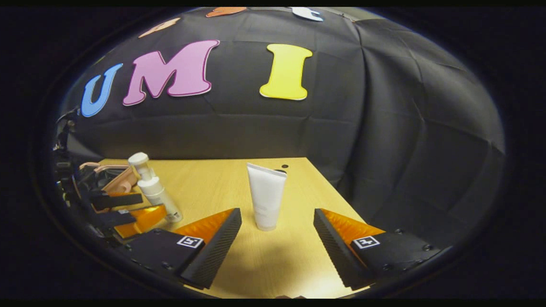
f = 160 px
- What is the Euclidean distance between the point at x=253, y=248 and the tube at pixel x=266, y=195?
(A) 22.8 centimetres (B) 11.9 centimetres (C) 6.2 centimetres (D) 43.8 centimetres
- B
- Depth of the tube at pixel x=266, y=195 from the viewer?
(A) 11.9 centimetres (B) 4.3 centimetres (C) 7.2 centimetres (D) 19.9 centimetres
- D
- If you measured from the camera, would the point at x=306, y=171 or the point at x=331, y=158 be closer?
(A) the point at x=306, y=171 (B) the point at x=331, y=158
- A
- Which object, the point at x=294, y=49 or the point at x=394, y=165, has more distance to the camera?
(A) the point at x=394, y=165 (B) the point at x=294, y=49
- A
- What's the 3D distance the point at x=331, y=158 to the point at x=306, y=171?
(A) 23.6 centimetres (B) 51.5 centimetres (C) 10.8 centimetres
- A
- Not the pixel distance, the real one: how far is the point at x=394, y=165 from the point at x=294, y=49?
(A) 46.5 centimetres (B) 67.1 centimetres (C) 32.3 centimetres (D) 96.6 centimetres
- B
- Could you estimate how far the point at x=397, y=106 is from the camera?
(A) 45.9 centimetres (B) 27.0 centimetres
- A
